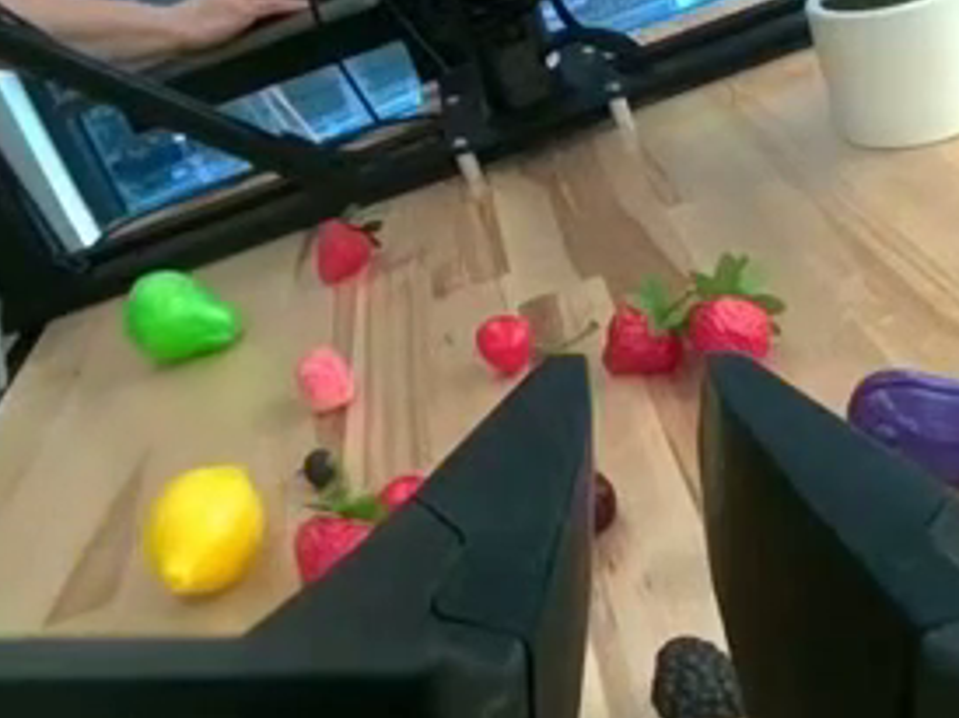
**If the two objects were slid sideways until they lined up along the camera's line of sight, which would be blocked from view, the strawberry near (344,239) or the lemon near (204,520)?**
The strawberry.

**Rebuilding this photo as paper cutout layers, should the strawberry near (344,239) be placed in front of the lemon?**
No.

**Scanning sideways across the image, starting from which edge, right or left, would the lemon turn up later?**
Right.

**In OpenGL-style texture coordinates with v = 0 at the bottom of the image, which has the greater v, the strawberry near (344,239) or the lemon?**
The strawberry.

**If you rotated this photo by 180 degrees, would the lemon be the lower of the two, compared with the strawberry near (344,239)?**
No.

